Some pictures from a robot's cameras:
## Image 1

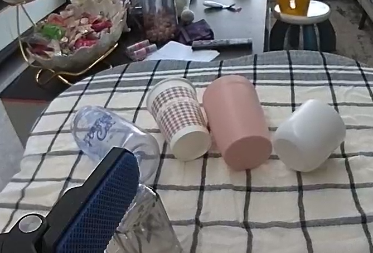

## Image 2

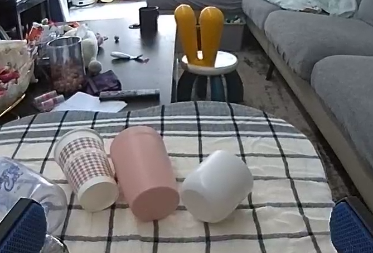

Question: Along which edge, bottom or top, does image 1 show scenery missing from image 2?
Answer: Bottom

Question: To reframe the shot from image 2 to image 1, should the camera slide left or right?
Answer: Left

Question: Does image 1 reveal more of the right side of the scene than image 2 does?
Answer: No

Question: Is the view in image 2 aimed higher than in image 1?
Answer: Yes

